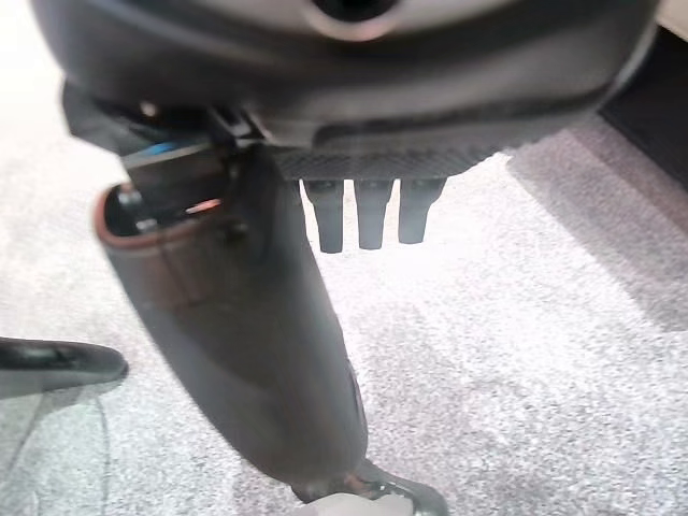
Q: distance between the spot at column 430, row 310 and the spot at column 119, row 329? (Unit: cm)

Approx. 49.8 cm.

10 cm — is the spot at column 109, row 225 closer than that to the camera?

Yep.

Is the spot at column 167, row 340 more distant from the camera than 4 cm?

Yep.

So which is further, the spot at column 493, row 194 or the spot at column 614, row 303?

The spot at column 493, row 194.

What's the depth of the spot at column 430, row 310 in this frame? (Unit: cm)

Approx. 45.2 cm.

Depth to the spot at column 108, row 210, please. (Unit: cm)

Approx. 5.1 cm.

